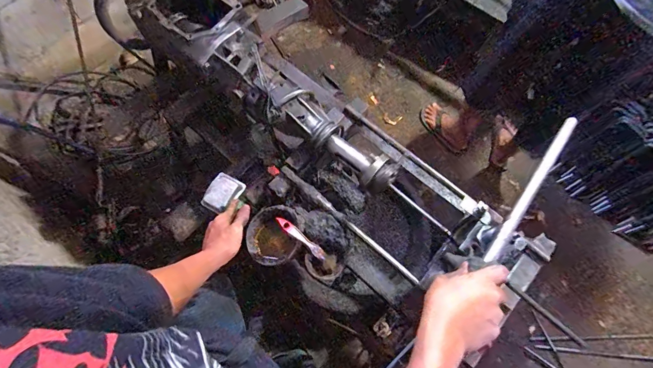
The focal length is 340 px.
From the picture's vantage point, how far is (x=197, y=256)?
0.57 meters

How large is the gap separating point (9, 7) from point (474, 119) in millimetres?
1809

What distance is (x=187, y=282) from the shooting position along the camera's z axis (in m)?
0.53

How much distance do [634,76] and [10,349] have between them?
1674 millimetres

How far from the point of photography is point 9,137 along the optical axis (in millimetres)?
1296

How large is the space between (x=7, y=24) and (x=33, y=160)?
0.50 metres

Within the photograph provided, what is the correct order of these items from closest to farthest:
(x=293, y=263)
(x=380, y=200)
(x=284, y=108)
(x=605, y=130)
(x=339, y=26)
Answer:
1. (x=284, y=108)
2. (x=380, y=200)
3. (x=293, y=263)
4. (x=605, y=130)
5. (x=339, y=26)

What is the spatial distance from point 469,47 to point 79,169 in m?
1.69

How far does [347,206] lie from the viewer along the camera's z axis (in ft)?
2.77

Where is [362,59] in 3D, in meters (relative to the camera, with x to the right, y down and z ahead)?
(0.165, -0.575, 1.596)

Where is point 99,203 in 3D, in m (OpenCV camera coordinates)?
(-0.888, 0.075, 1.345)

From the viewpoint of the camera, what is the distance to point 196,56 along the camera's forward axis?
72.3 centimetres

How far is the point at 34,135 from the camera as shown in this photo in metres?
1.34

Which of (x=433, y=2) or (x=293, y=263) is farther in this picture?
(x=433, y=2)

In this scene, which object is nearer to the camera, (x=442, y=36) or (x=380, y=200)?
(x=380, y=200)

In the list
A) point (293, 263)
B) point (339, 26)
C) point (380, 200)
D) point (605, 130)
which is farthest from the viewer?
point (339, 26)

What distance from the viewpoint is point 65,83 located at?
1.53 metres

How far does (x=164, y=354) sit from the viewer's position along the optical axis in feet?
1.07

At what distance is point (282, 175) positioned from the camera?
2.408 feet

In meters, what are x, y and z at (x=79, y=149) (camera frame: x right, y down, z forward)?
(-1.021, -0.144, 1.424)

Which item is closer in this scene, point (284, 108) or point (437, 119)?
point (284, 108)

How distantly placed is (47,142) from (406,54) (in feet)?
5.03

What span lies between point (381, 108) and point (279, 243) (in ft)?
3.37
